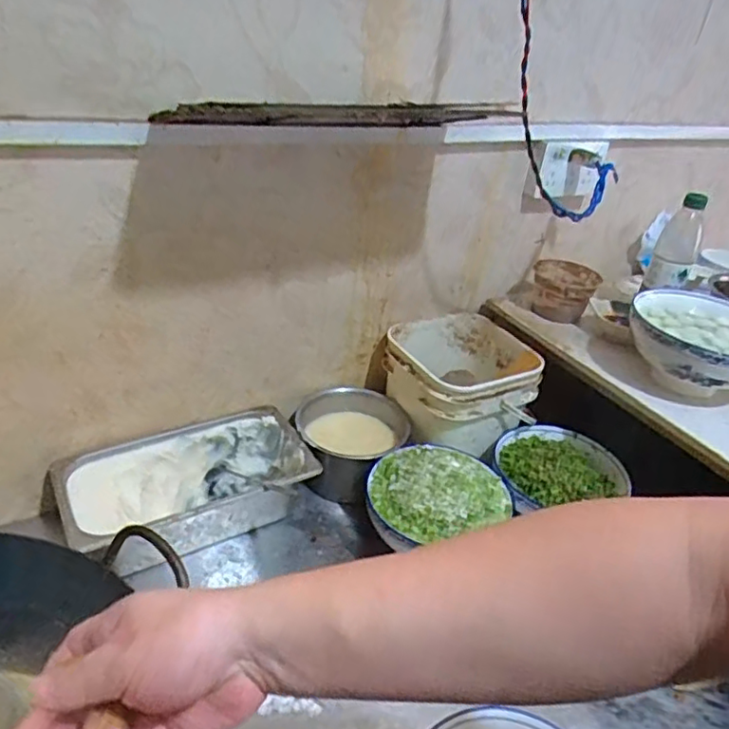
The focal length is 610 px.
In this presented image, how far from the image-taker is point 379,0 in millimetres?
734

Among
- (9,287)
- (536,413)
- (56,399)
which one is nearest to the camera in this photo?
(9,287)

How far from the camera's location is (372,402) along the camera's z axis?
102.0 centimetres

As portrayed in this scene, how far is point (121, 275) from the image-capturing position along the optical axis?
2.438ft

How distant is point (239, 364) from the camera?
89.9 centimetres

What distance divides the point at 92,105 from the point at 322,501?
1.993 feet

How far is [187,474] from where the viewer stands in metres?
0.887

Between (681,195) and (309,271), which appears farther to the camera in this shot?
(681,195)

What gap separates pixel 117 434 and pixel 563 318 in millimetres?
734

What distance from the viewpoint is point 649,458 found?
0.942 m

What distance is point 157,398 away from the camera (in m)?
0.852

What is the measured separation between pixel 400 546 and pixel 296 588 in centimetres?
44.4

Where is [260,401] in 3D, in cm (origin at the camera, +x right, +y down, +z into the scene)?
(-16.2, 5.7, 94.5)

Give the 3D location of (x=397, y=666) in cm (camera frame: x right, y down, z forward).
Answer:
(1.7, 15.6, 31.4)

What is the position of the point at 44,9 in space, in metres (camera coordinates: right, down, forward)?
(-0.300, -0.333, 0.569)

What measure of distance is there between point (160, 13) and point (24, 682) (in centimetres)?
64.3

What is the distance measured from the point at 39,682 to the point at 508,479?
667mm

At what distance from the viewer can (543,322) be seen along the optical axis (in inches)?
40.66

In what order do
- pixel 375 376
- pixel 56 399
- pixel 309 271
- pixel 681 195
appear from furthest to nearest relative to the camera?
pixel 681 195
pixel 375 376
pixel 309 271
pixel 56 399

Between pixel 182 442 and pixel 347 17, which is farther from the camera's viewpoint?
pixel 182 442

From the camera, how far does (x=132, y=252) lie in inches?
28.99

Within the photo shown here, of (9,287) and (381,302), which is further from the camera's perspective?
(381,302)

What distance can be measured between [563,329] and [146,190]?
676 mm
